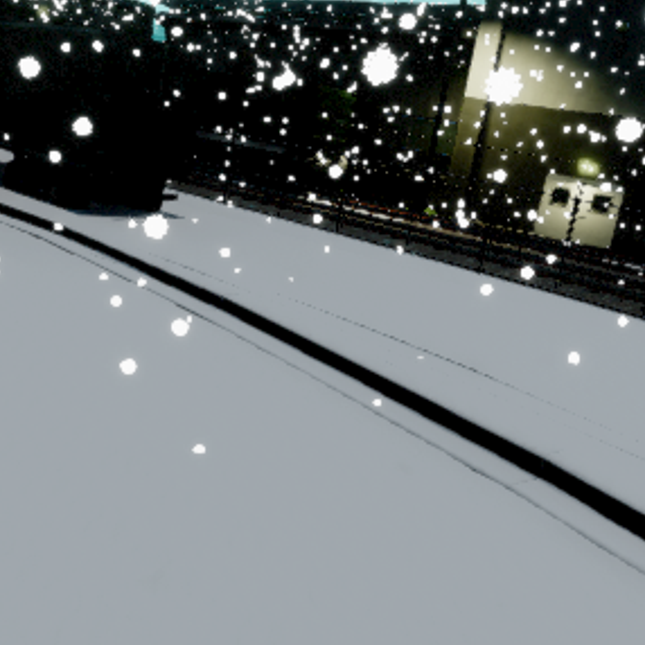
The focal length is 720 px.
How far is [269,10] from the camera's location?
47331mm

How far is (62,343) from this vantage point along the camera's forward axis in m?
7.64

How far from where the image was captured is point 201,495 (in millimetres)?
5164

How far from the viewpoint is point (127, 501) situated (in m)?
4.90

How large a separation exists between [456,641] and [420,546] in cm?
91

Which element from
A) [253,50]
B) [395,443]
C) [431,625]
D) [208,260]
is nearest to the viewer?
[431,625]

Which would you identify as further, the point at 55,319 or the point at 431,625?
the point at 55,319

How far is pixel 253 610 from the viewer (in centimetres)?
409

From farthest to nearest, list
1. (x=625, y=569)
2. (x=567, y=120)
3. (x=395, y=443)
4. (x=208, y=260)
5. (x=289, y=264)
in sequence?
(x=567, y=120), (x=289, y=264), (x=208, y=260), (x=395, y=443), (x=625, y=569)

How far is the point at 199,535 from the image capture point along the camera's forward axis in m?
4.69

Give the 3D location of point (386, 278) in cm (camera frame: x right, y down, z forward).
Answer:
(116, -84, 1343)

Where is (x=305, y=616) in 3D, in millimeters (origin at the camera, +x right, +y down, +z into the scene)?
(-106, 1623, 4121)

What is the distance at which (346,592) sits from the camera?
14.6ft

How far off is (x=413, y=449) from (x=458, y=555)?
1.67 metres

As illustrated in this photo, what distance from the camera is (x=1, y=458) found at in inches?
202

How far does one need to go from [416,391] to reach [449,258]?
36.1ft

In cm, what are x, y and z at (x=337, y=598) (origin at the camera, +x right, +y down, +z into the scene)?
(7, 161, 436)

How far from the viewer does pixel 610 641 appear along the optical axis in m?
4.49

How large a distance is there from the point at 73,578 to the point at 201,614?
2.45 ft

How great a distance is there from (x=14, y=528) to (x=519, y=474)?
13.6 ft

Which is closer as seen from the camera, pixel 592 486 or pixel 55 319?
pixel 592 486

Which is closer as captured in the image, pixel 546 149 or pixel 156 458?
pixel 156 458

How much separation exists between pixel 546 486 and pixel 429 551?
1.75 meters
